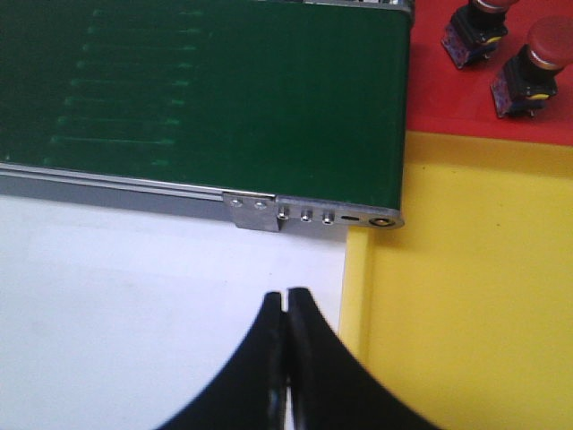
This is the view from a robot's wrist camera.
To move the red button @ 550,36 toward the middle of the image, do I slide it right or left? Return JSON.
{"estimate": "left"}
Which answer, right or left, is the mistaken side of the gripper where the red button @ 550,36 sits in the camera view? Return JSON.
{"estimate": "left"}
